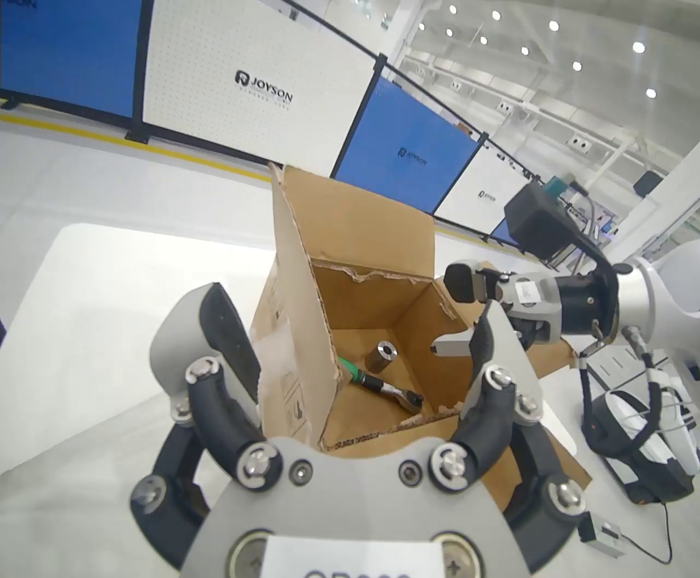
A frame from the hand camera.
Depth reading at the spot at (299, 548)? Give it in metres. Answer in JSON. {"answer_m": 0.047}
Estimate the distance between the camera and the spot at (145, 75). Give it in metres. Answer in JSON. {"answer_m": 1.507}
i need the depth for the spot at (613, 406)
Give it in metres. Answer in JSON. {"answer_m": 1.572}
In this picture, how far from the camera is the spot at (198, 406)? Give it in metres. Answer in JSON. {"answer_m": 0.069}
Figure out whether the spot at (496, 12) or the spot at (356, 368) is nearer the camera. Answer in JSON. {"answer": "spot at (356, 368)"}
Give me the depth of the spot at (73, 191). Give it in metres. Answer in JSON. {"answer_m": 1.199}
